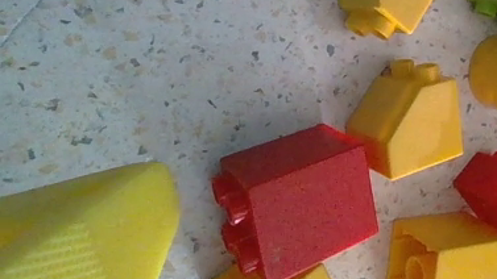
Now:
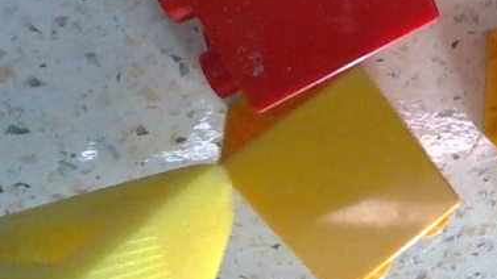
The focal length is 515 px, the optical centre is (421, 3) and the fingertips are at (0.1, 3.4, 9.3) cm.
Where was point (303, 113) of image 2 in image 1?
out of view
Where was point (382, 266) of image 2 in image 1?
out of view
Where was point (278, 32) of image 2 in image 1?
[292, 235]
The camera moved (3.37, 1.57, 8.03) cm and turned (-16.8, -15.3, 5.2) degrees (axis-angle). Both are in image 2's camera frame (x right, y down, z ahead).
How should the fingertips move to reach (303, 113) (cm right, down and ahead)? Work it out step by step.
Same point in image 1: out of view, so can't triangulate
Estimated depth ≈ 9.3 cm
Right of the camera = (x - centre x) * depth / focal length = (303 - 421) * 9.3 / 515 = -2.1 cm
Down from the camera = (y - centre y) * depth / focal length = (113 - 3) * 9.3 / 515 = 2.0 cm
Offset = (right, down, depth) - fingertips = (-2.1, 2.0, 9.3) - (0.1, 3.4, 9.3) = (-2.2, -1.4, 0.0) cm
If I closed now, would that point be between the fingertips? maybe
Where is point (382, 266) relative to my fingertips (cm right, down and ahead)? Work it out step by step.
Same point in image 1: out of view, so can't triangulate
Estimated depth ≈ 10.3 cm
Right of the camera = (x - centre x) * depth / focal length = (382 - 421) * 10.3 / 515 = -0.8 cm
Down from the camera = (y - centre y) * depth / focal length = (266 - 3) * 10.3 / 515 = 5.3 cm
Offset = (right, down, depth) - fingertips = (-0.8, 5.3, 10.3) - (0.1, 3.4, 9.3) = (-0.9, 1.9, 1.0) cm
If I closed now, would that point be between the fingertips? no
